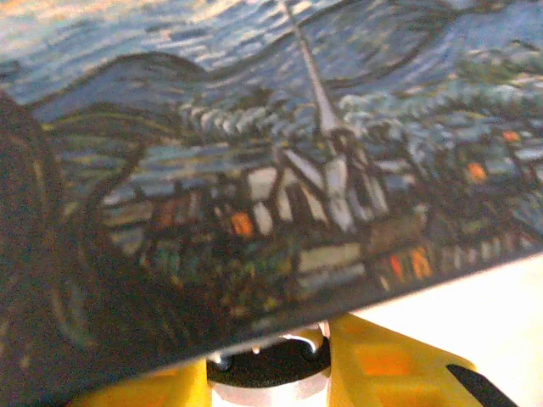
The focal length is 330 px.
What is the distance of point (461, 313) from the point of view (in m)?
0.18

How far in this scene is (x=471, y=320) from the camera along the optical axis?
0.18 metres

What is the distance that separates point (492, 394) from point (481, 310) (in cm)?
15.9

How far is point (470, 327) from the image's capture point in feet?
0.61

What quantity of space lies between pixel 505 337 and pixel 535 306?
0.092 feet

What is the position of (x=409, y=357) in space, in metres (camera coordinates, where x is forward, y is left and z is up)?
(0.065, -0.028, -0.030)

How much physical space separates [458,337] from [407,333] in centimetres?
3.4

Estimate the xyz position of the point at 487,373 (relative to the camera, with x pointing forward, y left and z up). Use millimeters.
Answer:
(190, -127, -97)

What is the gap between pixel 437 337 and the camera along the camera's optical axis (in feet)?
0.59

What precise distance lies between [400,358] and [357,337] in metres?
0.01

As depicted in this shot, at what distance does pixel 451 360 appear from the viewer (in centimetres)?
6.3

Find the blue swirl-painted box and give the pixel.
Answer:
[271, 170]

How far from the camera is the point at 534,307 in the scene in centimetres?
19.8

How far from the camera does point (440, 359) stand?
0.06 meters

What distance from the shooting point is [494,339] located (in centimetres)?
19.0
